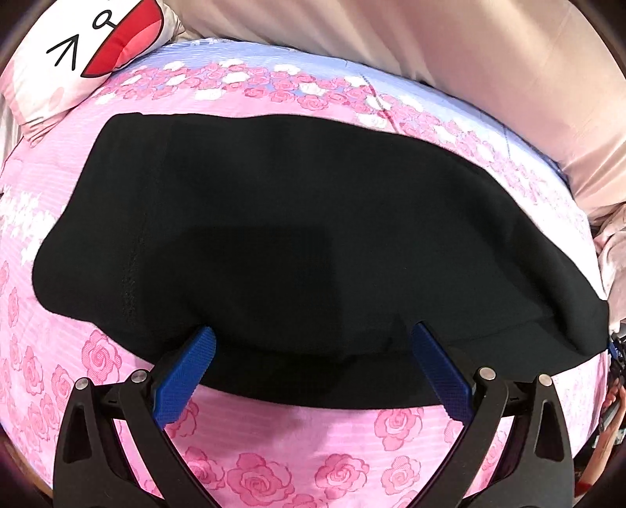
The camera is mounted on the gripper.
Give me the depth of the spot at (125, 242). (Unit: centimeters) Just the number.
Answer: 12.1
Give me the depth of the spot at (169, 358). (Unit: centimeters) Just the number.
Answer: 7.8
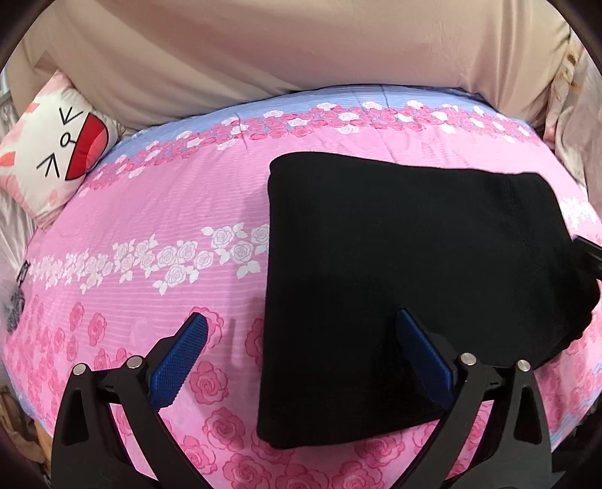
Give me the depth of the spot at (449, 256). (Unit: centimeters) Just the number.
Answer: 12.3
Give me the depth of the spot at (288, 174). (Unit: centimeters) Just the number.
Answer: 17.0
